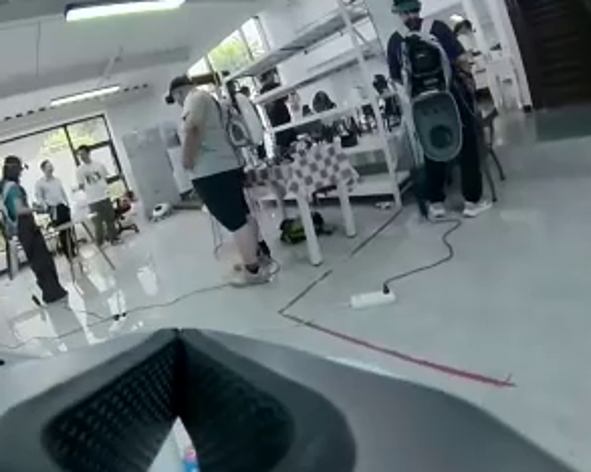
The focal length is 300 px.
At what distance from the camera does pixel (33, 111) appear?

~3.19 m

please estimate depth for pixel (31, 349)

~1.68 m

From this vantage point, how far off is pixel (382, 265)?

~2.06 m

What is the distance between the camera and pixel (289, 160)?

~2.07 m

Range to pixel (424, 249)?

~2.10 m

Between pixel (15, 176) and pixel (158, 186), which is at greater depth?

Pixel (158, 186)

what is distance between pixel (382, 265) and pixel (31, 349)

~2.55 m

